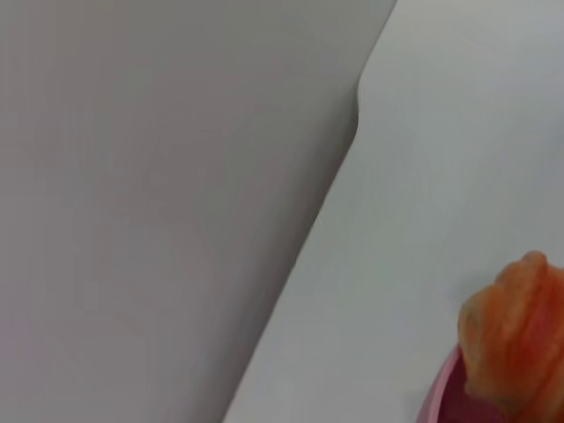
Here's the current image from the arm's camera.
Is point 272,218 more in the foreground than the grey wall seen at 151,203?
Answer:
no
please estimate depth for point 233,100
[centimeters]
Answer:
38.1 cm
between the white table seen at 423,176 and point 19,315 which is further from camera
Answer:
the white table seen at 423,176
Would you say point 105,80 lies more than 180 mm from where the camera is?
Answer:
yes
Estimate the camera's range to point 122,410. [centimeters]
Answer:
37.9 cm
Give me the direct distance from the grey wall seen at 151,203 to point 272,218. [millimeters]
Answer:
116 mm
